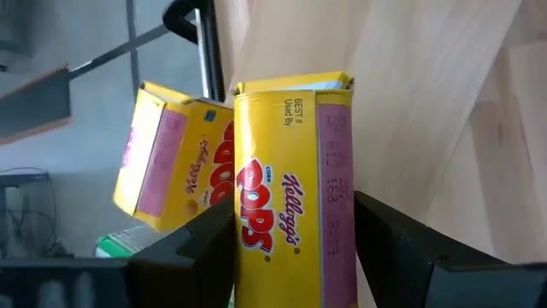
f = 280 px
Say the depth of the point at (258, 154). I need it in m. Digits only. 0.080
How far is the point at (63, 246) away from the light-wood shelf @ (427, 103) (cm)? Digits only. 274.3
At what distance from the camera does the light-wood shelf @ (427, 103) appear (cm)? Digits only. 18.6
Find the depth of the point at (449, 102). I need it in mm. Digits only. 181
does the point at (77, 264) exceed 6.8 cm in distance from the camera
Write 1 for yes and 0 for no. 0
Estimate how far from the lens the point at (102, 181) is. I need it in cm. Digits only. 192.4
